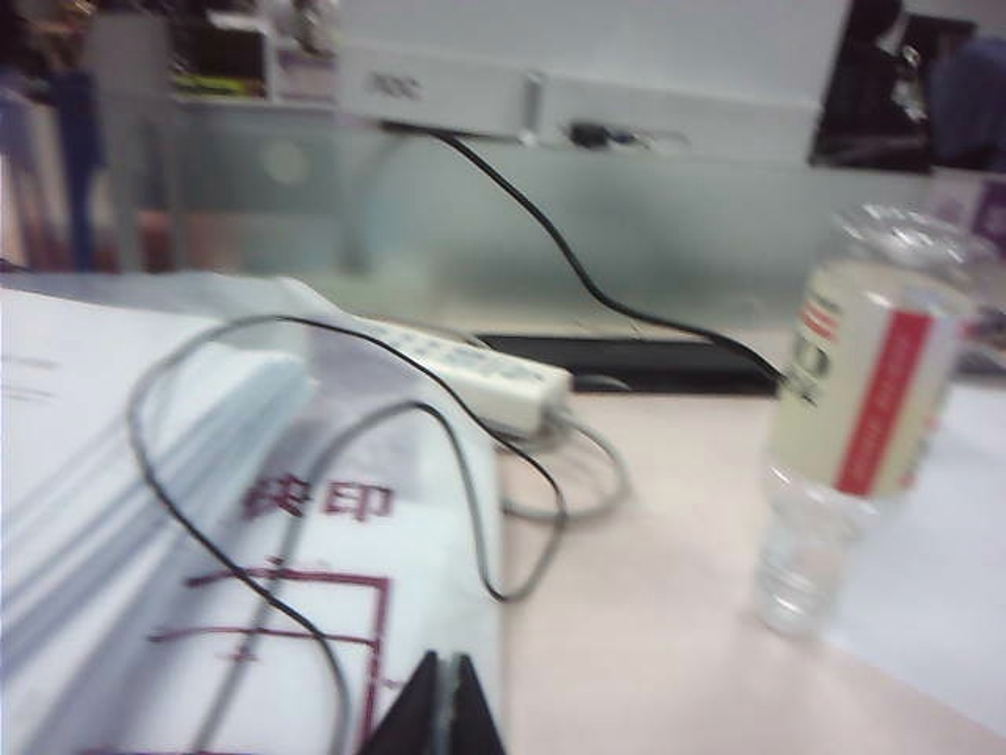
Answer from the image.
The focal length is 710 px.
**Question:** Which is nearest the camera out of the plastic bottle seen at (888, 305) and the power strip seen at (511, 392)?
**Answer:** the plastic bottle

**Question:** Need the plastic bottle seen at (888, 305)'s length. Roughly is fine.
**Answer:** 8 in, roughly.

